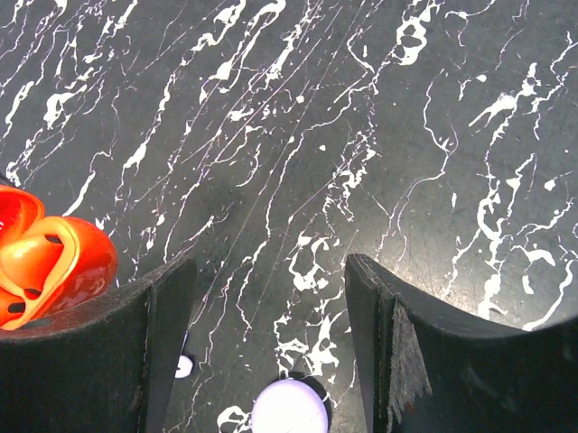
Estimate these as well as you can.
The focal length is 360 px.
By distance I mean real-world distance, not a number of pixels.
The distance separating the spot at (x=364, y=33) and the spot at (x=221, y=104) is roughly 5.2 in.
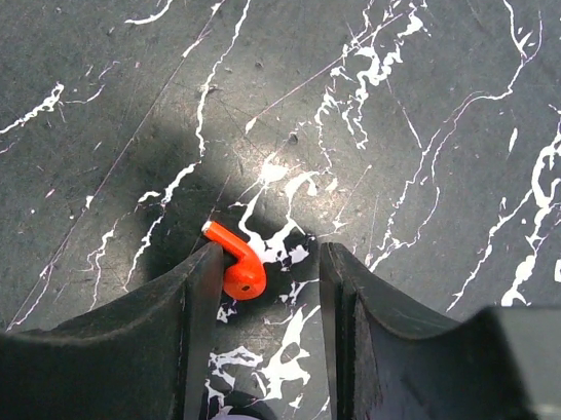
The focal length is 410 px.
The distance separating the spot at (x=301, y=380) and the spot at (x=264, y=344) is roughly 0.9 in.
